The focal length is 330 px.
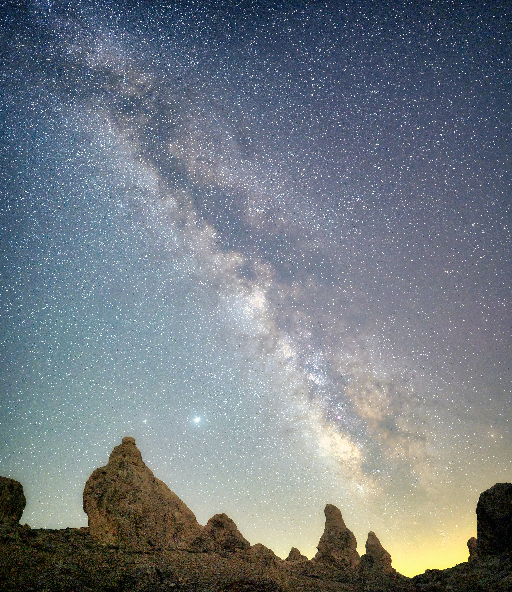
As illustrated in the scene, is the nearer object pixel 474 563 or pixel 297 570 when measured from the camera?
pixel 474 563

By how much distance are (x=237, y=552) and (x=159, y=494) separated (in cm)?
1145

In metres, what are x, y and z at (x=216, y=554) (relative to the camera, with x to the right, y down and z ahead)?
(-3.72, 24.34, 31.27)

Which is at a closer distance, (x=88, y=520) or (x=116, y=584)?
(x=116, y=584)

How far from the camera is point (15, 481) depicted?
24.9m

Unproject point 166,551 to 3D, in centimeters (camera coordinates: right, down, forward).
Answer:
(-770, 2181, 2844)

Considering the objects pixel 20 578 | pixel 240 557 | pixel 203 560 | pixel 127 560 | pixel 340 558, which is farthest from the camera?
pixel 340 558

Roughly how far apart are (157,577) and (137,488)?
590 inches

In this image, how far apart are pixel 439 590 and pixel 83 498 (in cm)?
3096

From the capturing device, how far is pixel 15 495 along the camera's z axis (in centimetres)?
2388

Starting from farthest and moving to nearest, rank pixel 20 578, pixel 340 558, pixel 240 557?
pixel 340 558 → pixel 240 557 → pixel 20 578

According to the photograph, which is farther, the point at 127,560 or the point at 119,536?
the point at 119,536

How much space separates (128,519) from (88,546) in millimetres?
5831

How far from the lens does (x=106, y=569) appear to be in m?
21.0

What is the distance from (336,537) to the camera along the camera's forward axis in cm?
5178

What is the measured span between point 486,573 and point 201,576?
1934 cm

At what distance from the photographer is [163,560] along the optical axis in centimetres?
2525

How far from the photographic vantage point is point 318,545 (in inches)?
2048

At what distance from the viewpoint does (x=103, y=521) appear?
29875 mm

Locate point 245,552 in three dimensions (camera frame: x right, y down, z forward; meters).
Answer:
(-1.22, 29.57, 38.41)

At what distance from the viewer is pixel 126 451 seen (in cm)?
3869

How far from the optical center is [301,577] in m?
33.9

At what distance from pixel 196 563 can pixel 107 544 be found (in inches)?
298
